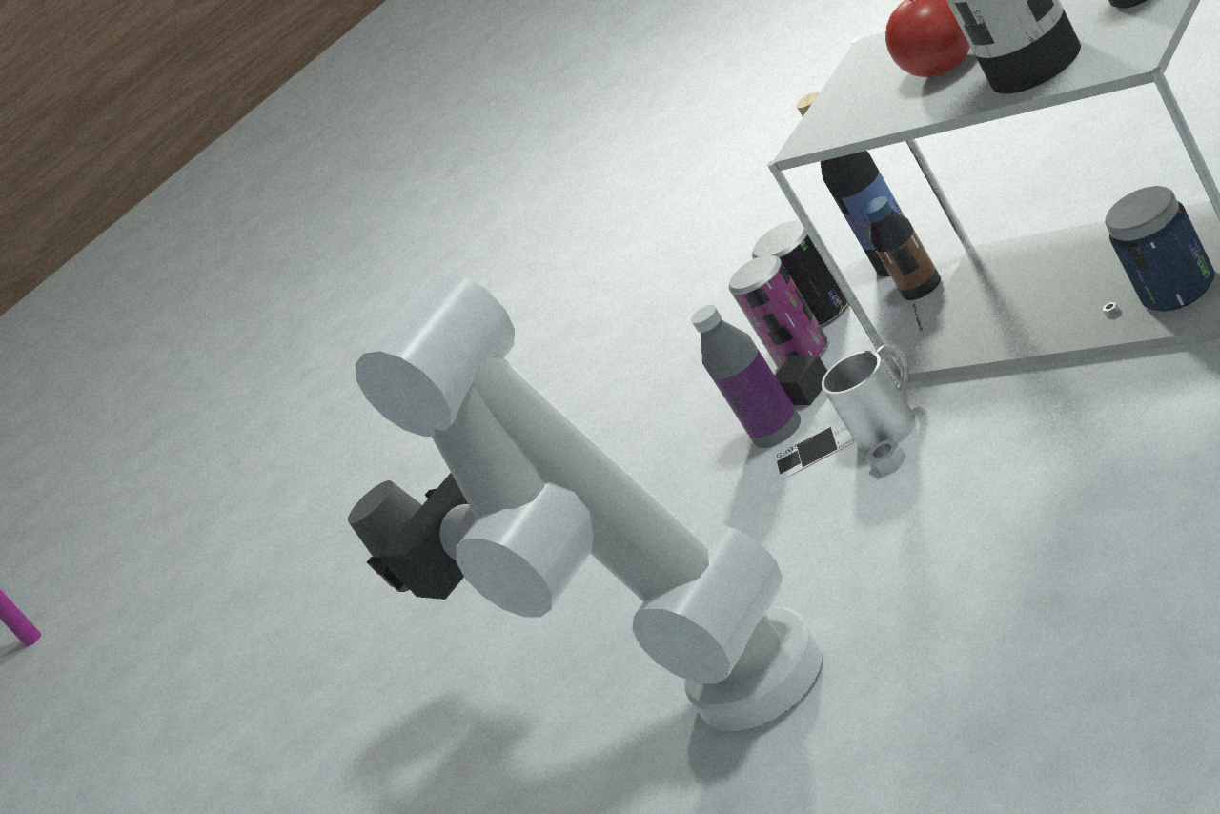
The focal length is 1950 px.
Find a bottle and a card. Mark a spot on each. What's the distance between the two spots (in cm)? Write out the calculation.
Bottle: pixel (901, 250), depth ≈ 215.2 cm
Card: pixel (813, 449), depth ≈ 205.3 cm
Gap in the image plane ≈ 24.3 cm
Depth gap = 215.2 - 205.3 = 9.9 cm
Total distance = √(gap in the image plane² + depth gap²) = √(24.3² + 9.9²) = 26.2 cm
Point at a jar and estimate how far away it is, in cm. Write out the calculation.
Location: (1159, 249)
Edge pixels: (1131, 192), (1187, 304)
Apparent size = √((1187 - 1131)² + (304 - 192)²) = 125 px
Physical size ≈ 11.9 cm
Depth = focal length · physical size / apparent size = 1950 · 11.9 / 125 = 185.6 cm
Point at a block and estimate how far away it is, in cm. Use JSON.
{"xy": [802, 378], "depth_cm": 211.8}
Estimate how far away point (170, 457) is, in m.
3.035
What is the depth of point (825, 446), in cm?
204.4
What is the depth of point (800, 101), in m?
2.184
